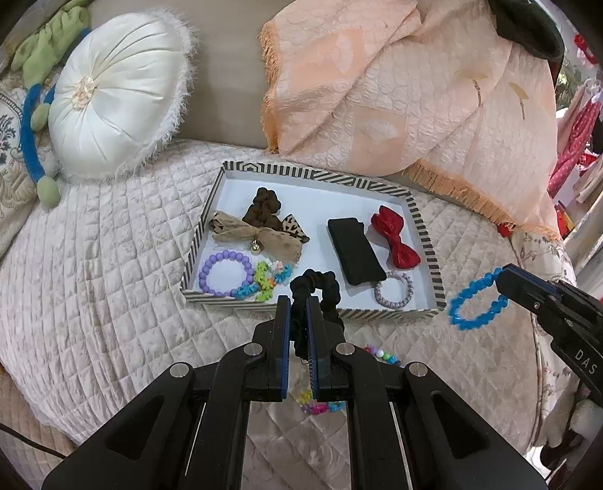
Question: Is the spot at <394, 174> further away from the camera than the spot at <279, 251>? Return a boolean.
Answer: true

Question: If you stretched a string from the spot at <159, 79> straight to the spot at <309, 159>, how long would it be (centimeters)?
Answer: 32.3 centimetres

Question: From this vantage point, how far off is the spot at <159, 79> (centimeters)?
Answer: 27.3 centimetres

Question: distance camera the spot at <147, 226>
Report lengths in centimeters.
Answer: 30.1 centimetres

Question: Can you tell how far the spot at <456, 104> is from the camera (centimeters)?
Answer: 30.9 centimetres

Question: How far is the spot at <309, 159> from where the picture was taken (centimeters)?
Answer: 43.9 centimetres

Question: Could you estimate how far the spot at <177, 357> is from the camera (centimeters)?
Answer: 20.9 centimetres

